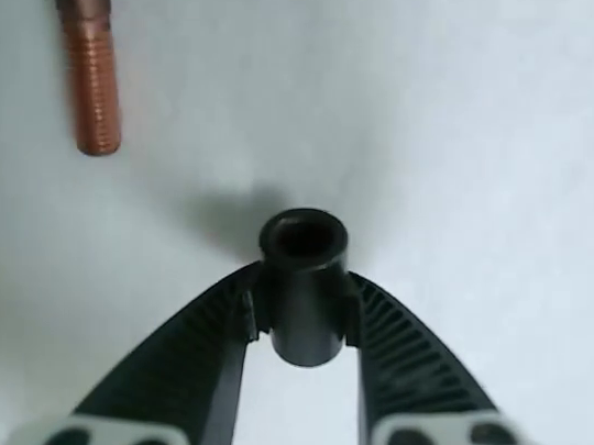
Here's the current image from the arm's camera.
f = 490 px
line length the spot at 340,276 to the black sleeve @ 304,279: 0.9 centimeters
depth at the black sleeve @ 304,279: 10.4 centimeters
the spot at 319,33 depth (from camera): 9.8 centimeters
